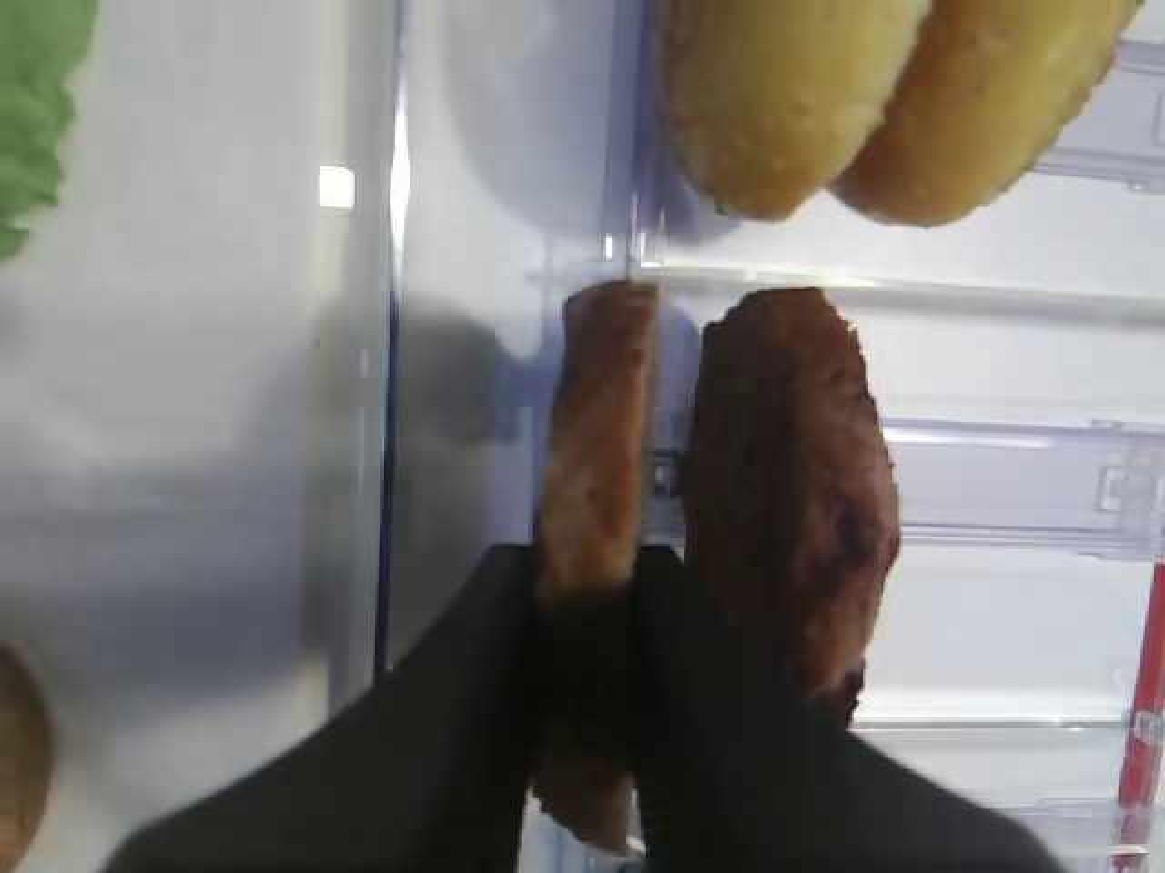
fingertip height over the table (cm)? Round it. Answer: 11 cm
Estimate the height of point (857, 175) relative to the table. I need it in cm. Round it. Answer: 6 cm
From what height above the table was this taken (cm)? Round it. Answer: 22 cm
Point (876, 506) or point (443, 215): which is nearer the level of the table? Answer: point (443, 215)
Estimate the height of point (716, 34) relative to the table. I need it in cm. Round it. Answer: 8 cm
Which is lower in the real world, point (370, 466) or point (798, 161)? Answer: point (370, 466)
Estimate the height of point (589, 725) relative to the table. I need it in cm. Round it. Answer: 12 cm
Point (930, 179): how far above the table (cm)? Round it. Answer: 8 cm
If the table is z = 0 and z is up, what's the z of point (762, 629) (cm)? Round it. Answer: 8 cm
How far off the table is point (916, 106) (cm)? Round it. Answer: 8 cm
